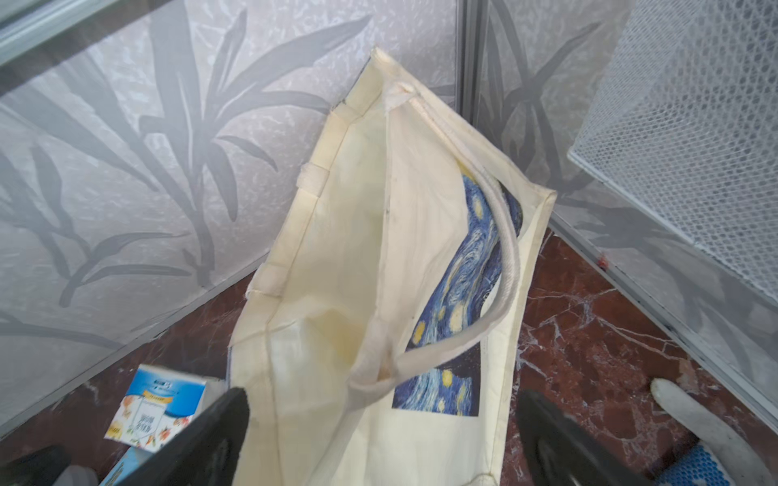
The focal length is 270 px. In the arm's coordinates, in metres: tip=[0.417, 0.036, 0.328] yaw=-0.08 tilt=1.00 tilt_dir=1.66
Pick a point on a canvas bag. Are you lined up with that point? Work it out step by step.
Canvas bag: at (385, 419)
Going straight down, the gripper lands at: (428, 407)
Offset right in the image ≈ -0.024 m
Offset up in the image ≈ -0.008 m
Image right, in the arm's axes = (cos(yaw), sin(yaw)) = (cos(-0.08), sin(-0.08)) = (0.997, -0.080)
Image up, in the arm's axes = (-sin(yaw), cos(yaw)) = (0.080, 0.997)
Move = offset right × image right + offset up × image up = -0.024 × (0.997, -0.080) + (-0.008) × (0.080, 0.997) = (-0.025, -0.006) m
Goal = tip + move = (0.417, 0.036) + (-0.025, -0.006) = (0.392, 0.030) m
Distance to move = √((-0.025)² + (-0.006)²) = 0.026 m
Lined up (within 0.02 m)? 0.026 ≥ 0.02, so no
